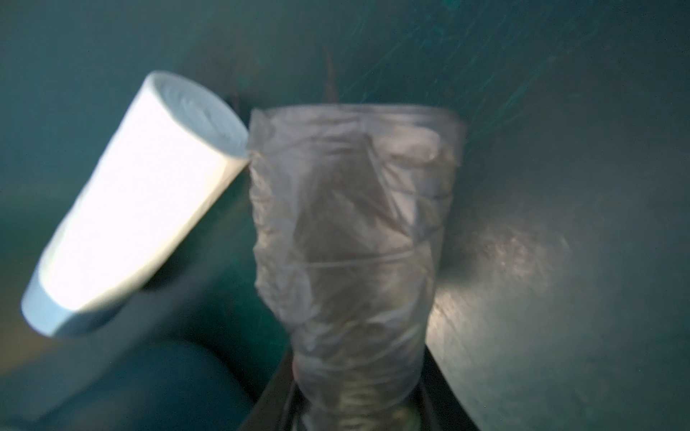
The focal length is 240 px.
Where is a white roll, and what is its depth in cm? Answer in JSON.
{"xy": [138, 197], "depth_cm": 10.8}
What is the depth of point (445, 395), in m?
0.06
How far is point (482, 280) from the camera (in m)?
0.11
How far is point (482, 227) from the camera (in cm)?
10.9
